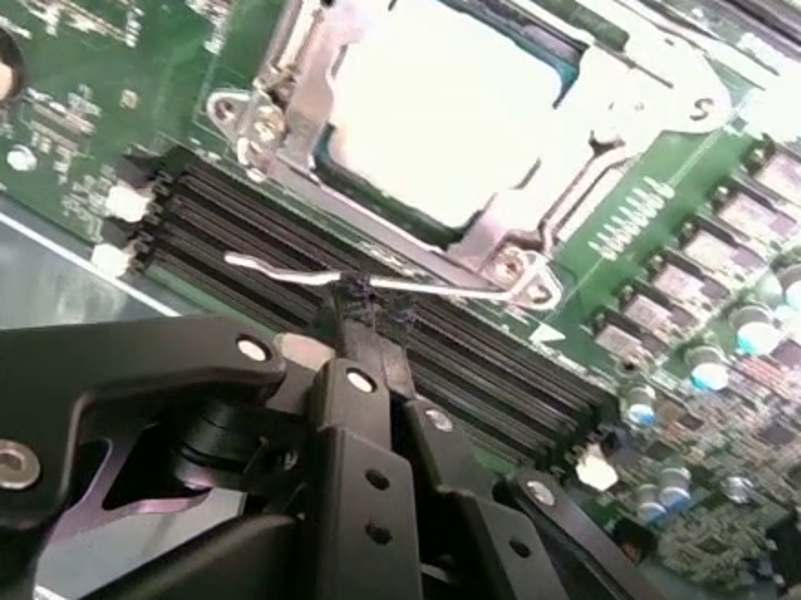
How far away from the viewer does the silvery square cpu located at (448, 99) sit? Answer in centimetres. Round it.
about 16 cm
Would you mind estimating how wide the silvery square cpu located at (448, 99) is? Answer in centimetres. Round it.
about 5 cm
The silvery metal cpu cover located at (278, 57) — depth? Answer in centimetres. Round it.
about 17 cm
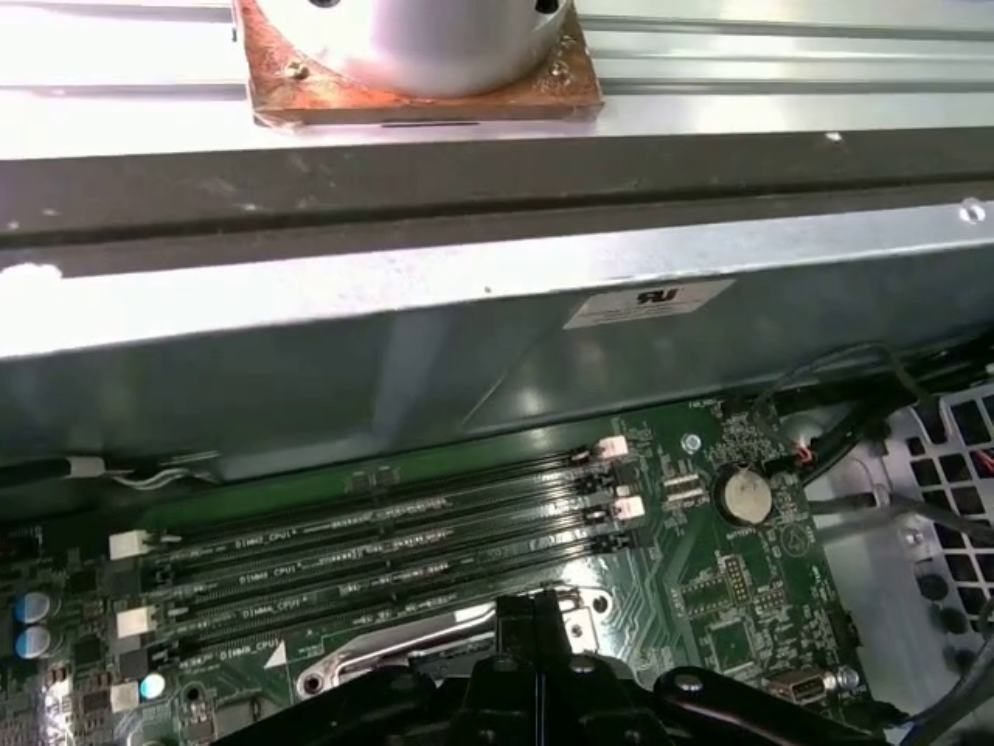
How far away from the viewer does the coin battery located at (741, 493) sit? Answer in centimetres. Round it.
about 23 cm
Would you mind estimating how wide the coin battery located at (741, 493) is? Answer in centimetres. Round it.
about 2 cm
